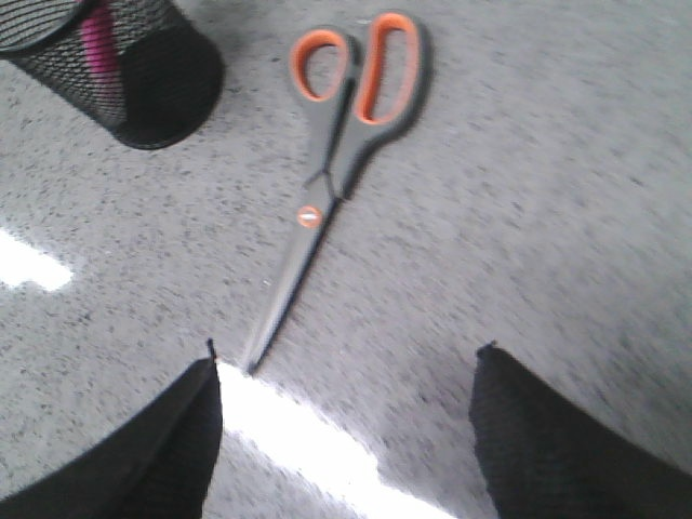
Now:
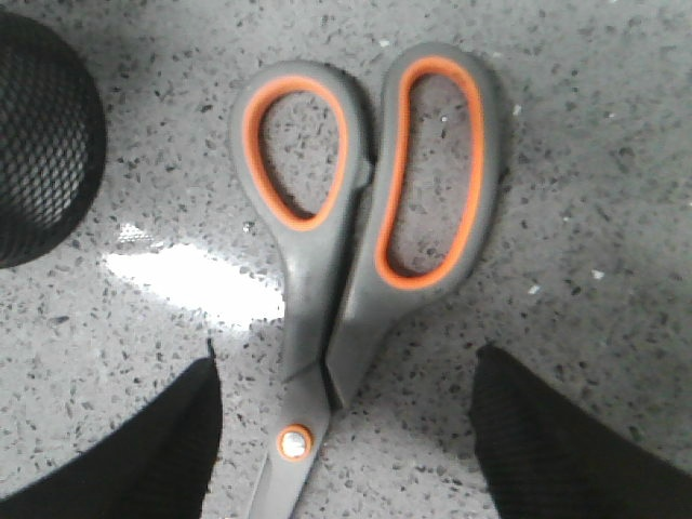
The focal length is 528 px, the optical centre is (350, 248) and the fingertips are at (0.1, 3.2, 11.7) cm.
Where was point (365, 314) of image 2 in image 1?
[350, 140]
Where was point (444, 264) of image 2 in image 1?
[396, 111]
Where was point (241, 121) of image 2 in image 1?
[292, 56]
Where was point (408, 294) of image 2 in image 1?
[375, 127]
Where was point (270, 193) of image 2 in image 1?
[304, 88]
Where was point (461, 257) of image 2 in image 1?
[405, 106]
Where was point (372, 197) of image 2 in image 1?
[359, 84]
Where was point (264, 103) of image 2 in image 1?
[304, 47]
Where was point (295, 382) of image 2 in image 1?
[311, 182]
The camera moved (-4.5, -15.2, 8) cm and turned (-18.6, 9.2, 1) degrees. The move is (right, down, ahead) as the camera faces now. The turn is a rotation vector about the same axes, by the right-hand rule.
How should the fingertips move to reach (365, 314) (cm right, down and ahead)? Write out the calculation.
Same point in image 1: (350, 140)
Lens distortion: small
With the camera's turn undone = (350, 140) rotated by (18.6, -9.2, -1) degrees = (254, -62)
Shift in y = -62 − 314 = -376 px
Pixels from centre = -62 − 248 = -310 px
Depth = (focal length × move down − pixels from centre × move ahead) ÷ shift = (528 × (-15.2) − (-310) × 8) ÷ (-376) = (-8025.6 − (-2480)) ÷ (-376) = -5545.6 ÷ (-376) = 14.7 cm
Right of the camera = (x − centre x) × depth ÷ focal length = (365 − 350) × 14.7 ÷ 528 = 0.4 cm
Down from the camera = (y − centre y) × depth ÷ focal length = (314 − 248) × 14.7 ÷ 528 = 1.8 cm
From the fingertips = (right, down, depth) − fingertips = (0.4, 1.8, 14.7) − (0.1, 3.2, 11.7) = (0.3, -1.4, 3.0) cm
Between the fingers? no
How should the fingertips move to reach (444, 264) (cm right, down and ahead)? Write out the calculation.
Same point in image 1: (396, 111)
Lens distortion: small
With the camera's turn undone = (396, 111) rotated by (18.6, -9.2, -1) degrees = (306, -97)
Shift in y = -97 − 264 = -361 px
Pixels from centre = -97 − 248 = -345 px
Depth = (focal length × move down − pixels from centre × move ahead) ÷ shift = (528 × (-15.2) − (-345) × 8) ÷ (-361) = (-8025.6 − (-2760)) ÷ (-361) = -5265.6 ÷ (-361) = 14.6 cm
Right of the camera = (x − centre x) × depth ÷ focal length = (444 − 350) × 14.6 ÷ 528 = 2.6 cm
Down from the camera = (y − centre y) × depth ÷ focal length = (264 − 248) × 14.6 ÷ 528 = 0.4 cm
From the fingertips = (right, down, depth) − fingertips = (2.6, 0.4, 14.6) − (0.1, 3.2, 11.7) = (2.5, -2.8, 2.9) cm
Between the fingers? no
